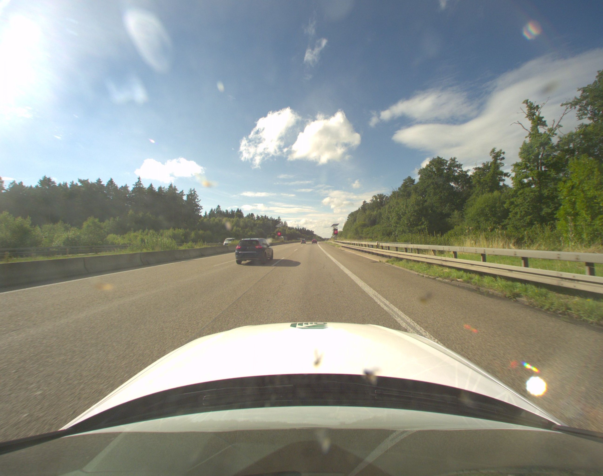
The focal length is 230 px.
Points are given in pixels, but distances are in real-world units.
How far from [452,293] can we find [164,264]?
15.7m

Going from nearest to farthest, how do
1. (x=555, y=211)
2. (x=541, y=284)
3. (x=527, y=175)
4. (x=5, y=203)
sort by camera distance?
(x=541, y=284) < (x=555, y=211) < (x=527, y=175) < (x=5, y=203)

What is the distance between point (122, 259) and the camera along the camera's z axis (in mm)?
12940

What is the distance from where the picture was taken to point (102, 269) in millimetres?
11519

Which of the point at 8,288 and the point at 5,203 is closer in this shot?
the point at 8,288

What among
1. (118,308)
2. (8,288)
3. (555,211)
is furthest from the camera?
(555,211)

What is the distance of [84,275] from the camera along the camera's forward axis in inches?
407

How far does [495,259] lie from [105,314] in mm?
13147

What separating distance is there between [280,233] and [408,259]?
68.2 meters

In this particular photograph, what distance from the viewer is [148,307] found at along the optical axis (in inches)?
206

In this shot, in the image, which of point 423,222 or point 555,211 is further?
point 423,222

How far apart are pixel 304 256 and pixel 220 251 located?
11493 mm

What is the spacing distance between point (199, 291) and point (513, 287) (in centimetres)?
869

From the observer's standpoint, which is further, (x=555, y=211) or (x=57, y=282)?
(x=555, y=211)

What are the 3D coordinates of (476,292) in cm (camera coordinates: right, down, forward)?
(474, 153, 626)

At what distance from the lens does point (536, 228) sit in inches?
605

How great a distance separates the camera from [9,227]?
85.3ft

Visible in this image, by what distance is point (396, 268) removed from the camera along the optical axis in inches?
454

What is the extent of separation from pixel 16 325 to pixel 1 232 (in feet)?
120

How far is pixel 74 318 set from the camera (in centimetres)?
455

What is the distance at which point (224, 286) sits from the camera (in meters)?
7.51

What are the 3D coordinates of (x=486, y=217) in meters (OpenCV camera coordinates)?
(36.61, -3.75, 45.82)

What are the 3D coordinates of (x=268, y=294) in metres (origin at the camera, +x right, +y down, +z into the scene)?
(-1.04, 1.59, 6.33)
